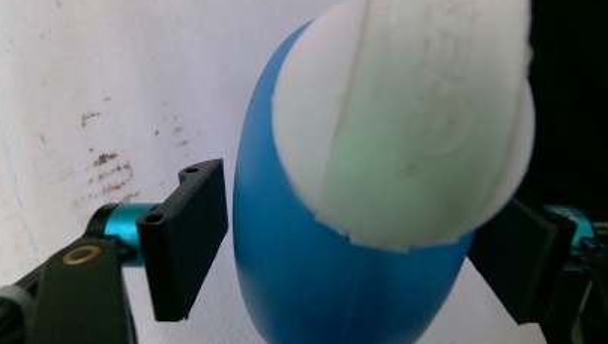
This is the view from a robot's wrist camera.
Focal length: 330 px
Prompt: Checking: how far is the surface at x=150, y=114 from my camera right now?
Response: Roughly 0.236 meters.

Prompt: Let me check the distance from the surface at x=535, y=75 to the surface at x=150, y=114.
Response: ~0.334 meters

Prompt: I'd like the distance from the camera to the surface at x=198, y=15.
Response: Looks like 0.247 meters.

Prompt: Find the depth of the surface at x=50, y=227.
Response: It's roughly 0.224 meters from the lens.

